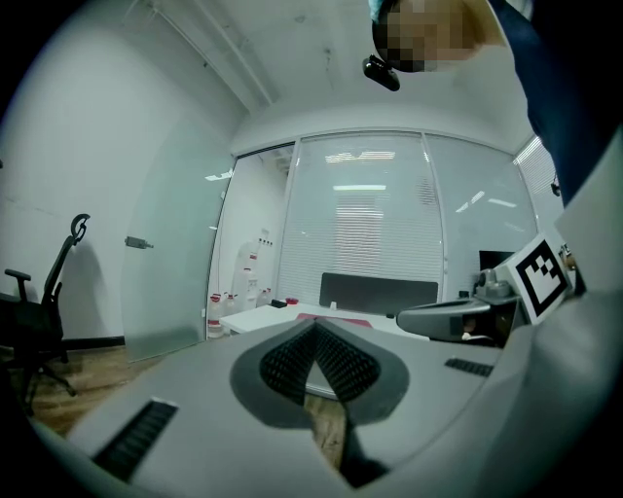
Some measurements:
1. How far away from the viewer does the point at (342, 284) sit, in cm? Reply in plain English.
The camera is separated from the point at (342, 284) by 97.8 cm.
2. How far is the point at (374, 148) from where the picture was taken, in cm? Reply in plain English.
In this image, the depth of the point at (374, 148) is roughly 112.5 cm.
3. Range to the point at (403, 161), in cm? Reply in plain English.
The estimated depth of the point at (403, 161) from the camera is 102.6 cm.
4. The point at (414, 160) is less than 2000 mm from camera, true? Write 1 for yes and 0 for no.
1
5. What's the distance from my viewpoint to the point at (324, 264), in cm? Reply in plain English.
The distance from the camera to the point at (324, 264) is 108.1 cm.
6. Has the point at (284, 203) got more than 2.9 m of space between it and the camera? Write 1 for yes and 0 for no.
0
